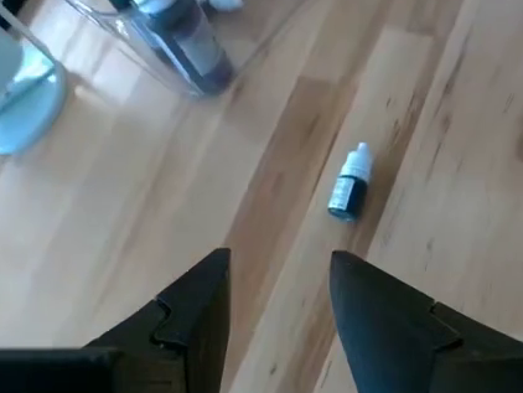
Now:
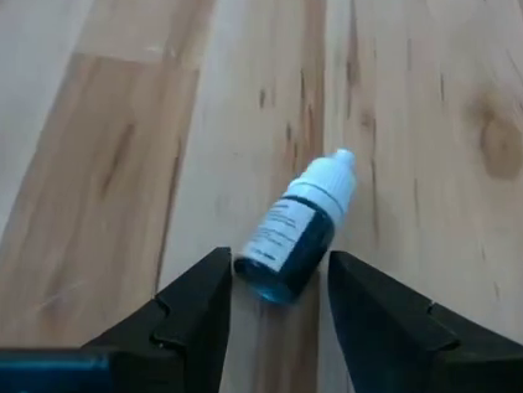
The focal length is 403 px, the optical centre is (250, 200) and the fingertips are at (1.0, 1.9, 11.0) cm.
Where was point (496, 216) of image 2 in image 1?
[509, 185]
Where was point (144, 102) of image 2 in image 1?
[326, 103]
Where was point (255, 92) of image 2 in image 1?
[385, 99]
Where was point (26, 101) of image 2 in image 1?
[276, 100]
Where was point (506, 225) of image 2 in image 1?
[513, 190]
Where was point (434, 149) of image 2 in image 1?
[484, 140]
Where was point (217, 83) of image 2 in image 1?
[365, 94]
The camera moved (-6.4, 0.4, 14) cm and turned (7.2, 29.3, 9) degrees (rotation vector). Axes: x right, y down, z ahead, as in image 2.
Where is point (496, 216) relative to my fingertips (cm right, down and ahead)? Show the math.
Match in image 1: (509, 185)
Lens distortion: small
Without the rotation = (509, 185) rotated by (-7.2, -29.3, -9) degrees = (274, 216)
Disparity in x = 274 - 496 = -222 px
Pixels from centre = 274 - 250 = 24 px
Depth = (focal length · move right - pixels from centre · move ahead) / disparity = (403 · (-6.4) - 24 · 14) / (-222) = (-2579.2 - 336) / (-222) = -2915.2 / (-222) = 13.1 cm
Right of the camera = (x - centre x) · depth / focal length = (496 - 250) · 13.1 / 403 = 8.0 cm
Down from the camera = (y - centre y) · depth / focal length = (216 - 200) · 13.1 / 403 = 0.5 cm
From the fingertips = (right, down, depth) - fingertips = (8.0, 0.5, 13.1) - (1.0, 1.9, 11.0) = (7.0, -1.4, 2.1) cm
Between the fingers? no
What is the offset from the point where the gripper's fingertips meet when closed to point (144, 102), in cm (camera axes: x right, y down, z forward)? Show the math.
Match in image 1: (326, 103)
Lens distortion: small
Without the rotation = (326, 103) rotated by (-7.2, -29.3, -9) degrees = (103, 159)
Disparity in y = 159 - 102 = 57 px
Pixels from centre = 159 - 200 = -41 px
Depth = (focal length · move down - pixels from centre · move ahead) / disparity = (403 · 0.4 - (-41) · 14) / 57 = (161.2 - (-574)) / 57 = 735.2 / 57 = 12.9 cm
Right of the camera = (x - centre x) · depth / focal length = (144 - 250) · 12.9 / 403 = -3.4 cm
Down from the camera = (y - centre y) · depth / focal length = (102 - 200) · 12.9 / 403 = -3.1 cm
From the fingertips = (right, down, depth) - fingertips = (-3.4, -3.1, 12.9) - (1.0, 1.9, 11.0) = (-4.4, -5.0, 1.9) cm
Between the fingers? no
